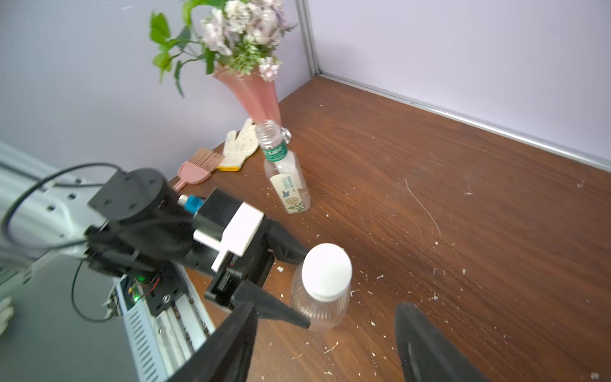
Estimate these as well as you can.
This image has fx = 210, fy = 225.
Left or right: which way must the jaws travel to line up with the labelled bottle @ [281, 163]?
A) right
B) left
B
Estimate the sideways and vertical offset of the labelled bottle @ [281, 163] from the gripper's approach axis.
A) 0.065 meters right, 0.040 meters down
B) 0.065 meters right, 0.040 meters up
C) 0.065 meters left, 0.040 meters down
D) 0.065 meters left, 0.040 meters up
C
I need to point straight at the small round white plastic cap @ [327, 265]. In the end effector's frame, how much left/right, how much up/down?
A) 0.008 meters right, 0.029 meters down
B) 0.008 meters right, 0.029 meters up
A
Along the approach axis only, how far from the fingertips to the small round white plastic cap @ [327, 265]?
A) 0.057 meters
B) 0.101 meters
A
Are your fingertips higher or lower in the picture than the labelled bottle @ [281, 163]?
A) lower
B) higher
A
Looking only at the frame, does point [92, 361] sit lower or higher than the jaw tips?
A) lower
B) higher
A
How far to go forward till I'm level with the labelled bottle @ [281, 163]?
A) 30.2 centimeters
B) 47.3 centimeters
A
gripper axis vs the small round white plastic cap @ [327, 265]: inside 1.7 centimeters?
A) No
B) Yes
A
